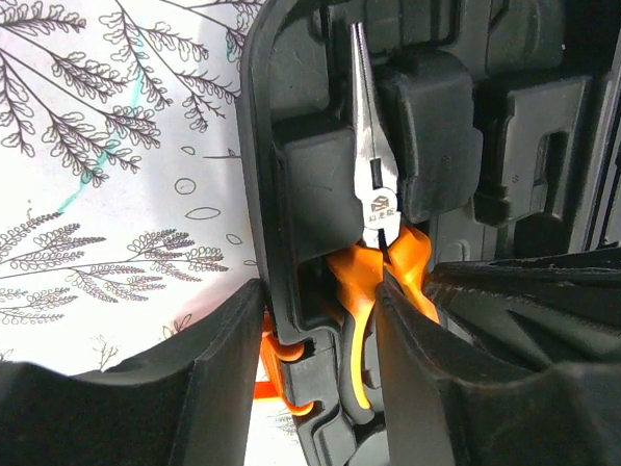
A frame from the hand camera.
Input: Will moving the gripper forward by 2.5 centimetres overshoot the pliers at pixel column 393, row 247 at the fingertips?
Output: Yep.
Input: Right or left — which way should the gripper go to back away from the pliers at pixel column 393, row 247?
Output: left
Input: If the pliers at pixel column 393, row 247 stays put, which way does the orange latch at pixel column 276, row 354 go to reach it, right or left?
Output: right
